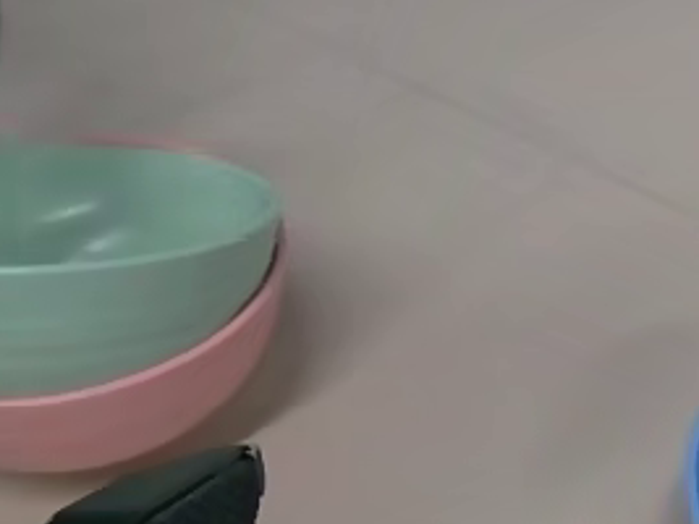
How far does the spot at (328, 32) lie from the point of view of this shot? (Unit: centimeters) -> Around 55.9 cm.
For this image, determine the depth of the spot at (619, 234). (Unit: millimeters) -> Somewhere near 409 mm.
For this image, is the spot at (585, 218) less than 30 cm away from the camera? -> no
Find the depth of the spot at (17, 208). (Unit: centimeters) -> 35.5 cm, roughly.
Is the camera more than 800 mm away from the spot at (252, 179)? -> no
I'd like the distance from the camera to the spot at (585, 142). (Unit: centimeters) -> 46.8 cm.
